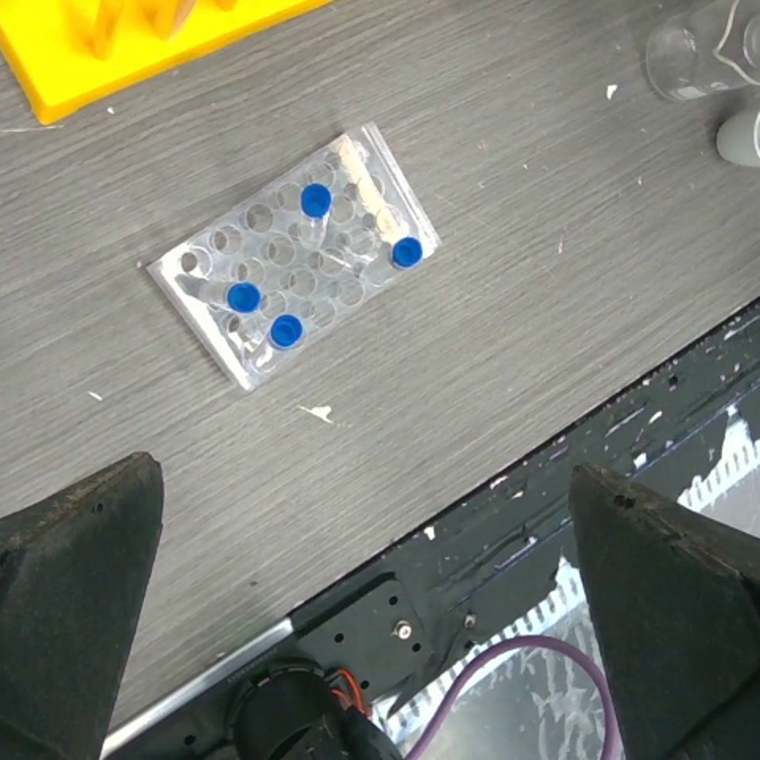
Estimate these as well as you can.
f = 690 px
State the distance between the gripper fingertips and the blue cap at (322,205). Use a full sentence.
Measured at the fingertips, my distance to the blue cap at (322,205) is 0.173 metres.
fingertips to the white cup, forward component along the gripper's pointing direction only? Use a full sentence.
Ignoring sideways offset, the white cup is ahead of the fingertips along the gripper's pointing direction by 0.337 metres.
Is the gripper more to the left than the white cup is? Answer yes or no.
Yes
